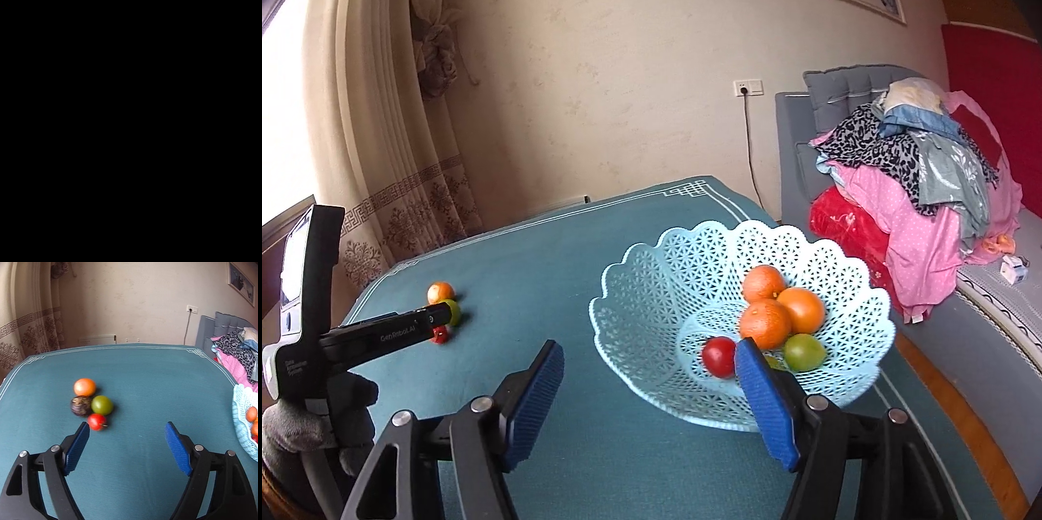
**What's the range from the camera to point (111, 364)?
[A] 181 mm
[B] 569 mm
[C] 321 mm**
C

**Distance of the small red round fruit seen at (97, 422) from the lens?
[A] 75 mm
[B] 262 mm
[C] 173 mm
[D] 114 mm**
C

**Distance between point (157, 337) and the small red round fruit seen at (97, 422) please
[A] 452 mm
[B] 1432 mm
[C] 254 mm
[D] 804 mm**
B

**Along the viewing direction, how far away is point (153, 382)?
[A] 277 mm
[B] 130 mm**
A

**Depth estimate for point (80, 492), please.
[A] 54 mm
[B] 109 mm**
B

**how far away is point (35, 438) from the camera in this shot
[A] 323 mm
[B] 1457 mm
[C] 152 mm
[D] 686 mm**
C

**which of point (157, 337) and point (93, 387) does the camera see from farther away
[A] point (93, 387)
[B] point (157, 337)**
B

